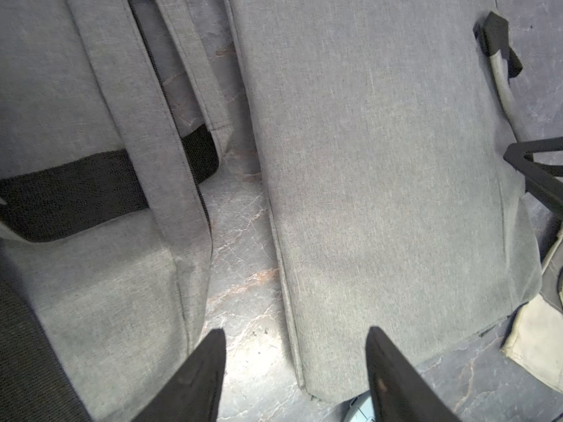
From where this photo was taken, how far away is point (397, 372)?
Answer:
7.0 cm
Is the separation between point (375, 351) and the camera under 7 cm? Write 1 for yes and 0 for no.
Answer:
0
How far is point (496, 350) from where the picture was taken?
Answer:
28.9 cm
